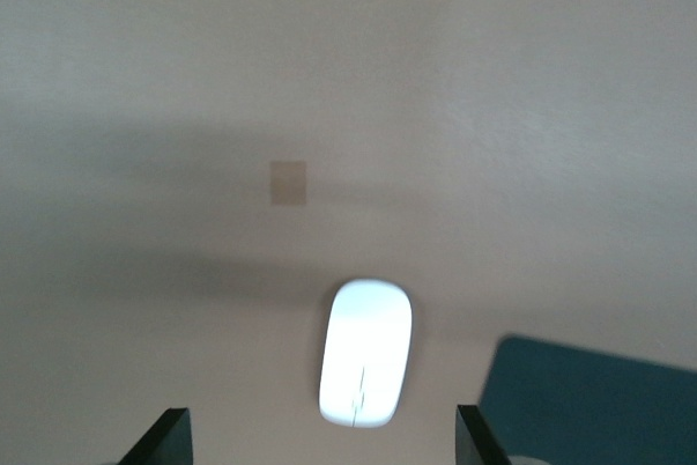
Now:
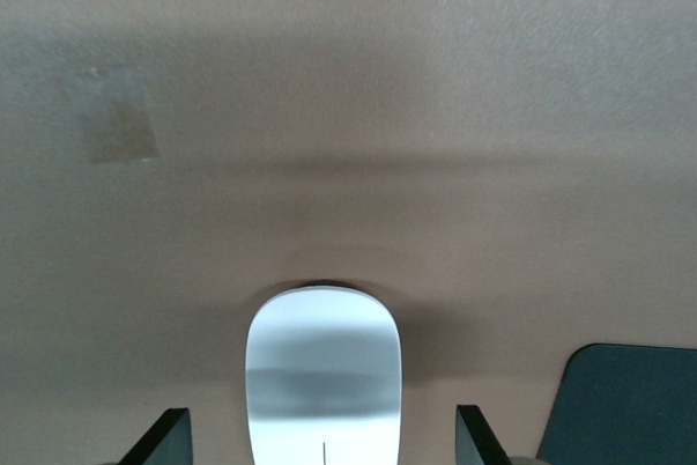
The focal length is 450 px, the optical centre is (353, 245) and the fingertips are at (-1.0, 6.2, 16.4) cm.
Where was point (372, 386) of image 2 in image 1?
[394, 340]
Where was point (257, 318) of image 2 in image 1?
[339, 293]
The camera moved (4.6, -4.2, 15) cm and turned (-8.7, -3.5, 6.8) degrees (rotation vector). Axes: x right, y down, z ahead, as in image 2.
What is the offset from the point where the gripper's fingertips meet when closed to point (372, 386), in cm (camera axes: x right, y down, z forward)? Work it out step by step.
Same point in image 1: (394, 340)
Lens distortion: small
Corrected for the turn = (394, 340) rotated by (8.7, 3.5, -6.8) degrees = (428, 264)
Shift in y = 264 - 386 = -122 px
Pixels from centre = 264 - 245 = 19 px
Depth = (focal length * move down - pixels from centre * move ahead) / shift = (450 * (-4.2) - 19 * 15) / (-122) = (-1890 - 285) / (-122) = -2175 / (-122) = 17.8 cm
Right of the camera = (x - centre x) * depth / focal length = (372 - 353) * 17.8 / 450 = 0.8 cm
Down from the camera = (y - centre y) * depth / focal length = (386 - 245) * 17.8 / 450 = 5.6 cm
From the fingertips = (right, down, depth) - fingertips = (0.8, 5.6, 17.8) - (-1.0, 6.2, 16.4) = (1.8, -0.6, 1.4) cm
If I closed now, would that point be between the fingertips? no
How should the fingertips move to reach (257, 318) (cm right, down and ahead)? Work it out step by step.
Same point in image 1: (339, 293)
Lens distortion: small
Corrected for the turn = (339, 293) rotated by (8.7, 3.5, -6.8) degrees = (368, 224)
Shift in x = 368 - 257 = 111 px
Pixels from centre = 368 - 353 = 15 px
Depth = (focal length * move right - pixels from centre * move ahead) / shift = (450 * 4.6 - 15 * 15) / 111 = (2070 - 225) / 111 = 1845 / 111 = 16.6 cm
Right of the camera = (x - centre x) * depth / focal length = (257 - 353) * 16.6 / 450 = -3.5 cm
Down from the camera = (y - centre y) * depth / focal length = (318 - 245) * 16.6 / 450 = 2.7 cm
From the fingertips = (right, down, depth) - fingertips = (-3.5, 2.7, 16.6) - (-1.0, 6.2, 16.4) = (-2.5, -3.5, 0.2) cm
If I closed now, would that point be between the fingertips? no
